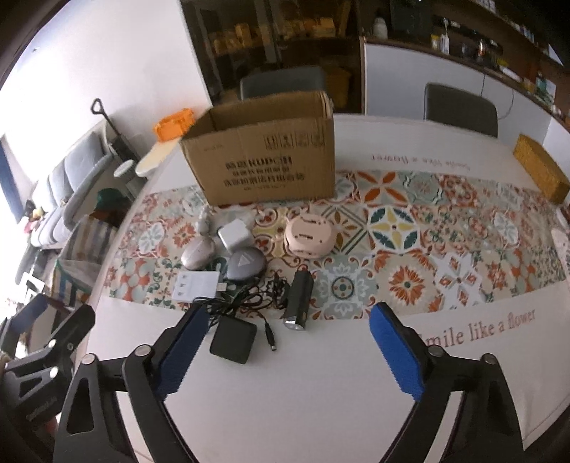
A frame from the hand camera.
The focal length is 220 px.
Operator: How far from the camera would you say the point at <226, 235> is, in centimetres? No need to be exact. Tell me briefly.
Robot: Approximately 32 centimetres.
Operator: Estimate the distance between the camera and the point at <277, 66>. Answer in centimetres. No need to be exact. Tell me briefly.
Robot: I'd say 89 centimetres.
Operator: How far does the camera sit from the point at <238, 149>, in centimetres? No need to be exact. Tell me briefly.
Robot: 29 centimetres or so.
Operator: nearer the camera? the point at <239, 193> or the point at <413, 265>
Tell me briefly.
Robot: It looks like the point at <413, 265> is nearer.
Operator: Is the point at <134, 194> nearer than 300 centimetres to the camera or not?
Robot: yes
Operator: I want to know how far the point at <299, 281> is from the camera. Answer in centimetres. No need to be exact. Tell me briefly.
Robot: Somewhere near 26 centimetres.
